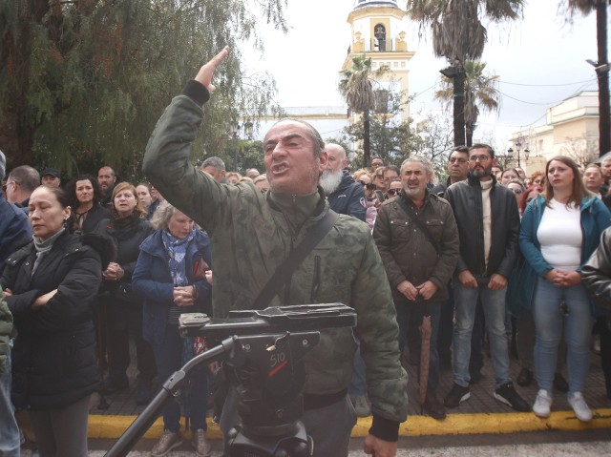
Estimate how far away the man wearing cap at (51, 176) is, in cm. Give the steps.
Edge pixels: (41, 177), (60, 177)
Actual size ≈ 24.2 cm
Apparent size = 60 − 41 = 19 px
Focal length ≈ 490 px
Distance from the camera = focal length × actual size ÷ apparent size = 490 × 24.2 ÷ 19 = 624.1 cm
